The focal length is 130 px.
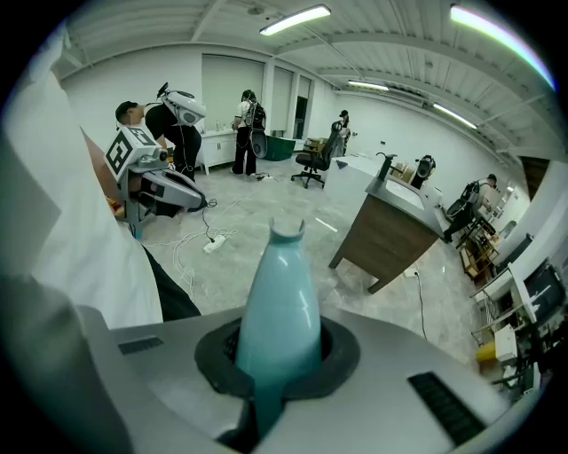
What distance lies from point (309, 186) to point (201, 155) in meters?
2.266

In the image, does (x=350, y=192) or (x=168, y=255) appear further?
(x=350, y=192)

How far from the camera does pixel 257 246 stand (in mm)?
1230

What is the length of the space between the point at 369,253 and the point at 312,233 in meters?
0.680

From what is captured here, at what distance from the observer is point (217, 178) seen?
228.3cm

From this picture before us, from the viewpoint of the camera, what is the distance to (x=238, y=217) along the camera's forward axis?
151.0 centimetres

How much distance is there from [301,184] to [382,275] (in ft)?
6.246

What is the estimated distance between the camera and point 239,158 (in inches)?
86.92

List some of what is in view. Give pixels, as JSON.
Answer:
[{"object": "dustpan", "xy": [276, 310]}]

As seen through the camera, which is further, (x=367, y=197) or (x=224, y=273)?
(x=224, y=273)

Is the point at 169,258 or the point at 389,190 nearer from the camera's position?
the point at 389,190

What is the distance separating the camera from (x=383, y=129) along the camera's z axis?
9.558ft

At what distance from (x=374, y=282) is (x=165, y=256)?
77.09 inches

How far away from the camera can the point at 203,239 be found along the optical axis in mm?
1232

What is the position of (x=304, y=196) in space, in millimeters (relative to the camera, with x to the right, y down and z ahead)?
(325, -570, 1973)

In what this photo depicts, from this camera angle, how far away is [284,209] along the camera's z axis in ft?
5.543

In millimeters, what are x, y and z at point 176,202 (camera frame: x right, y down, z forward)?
(-170, -50, 177)

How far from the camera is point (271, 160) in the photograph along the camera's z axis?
10.649 feet
